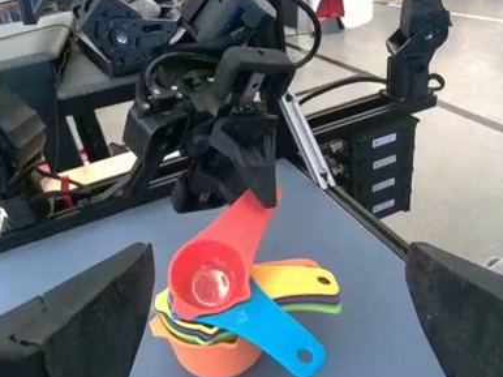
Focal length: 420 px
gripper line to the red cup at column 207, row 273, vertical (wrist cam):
down 4.5 in
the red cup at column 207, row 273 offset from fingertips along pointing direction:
7.1 in
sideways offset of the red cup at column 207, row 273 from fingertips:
left 1.5 in
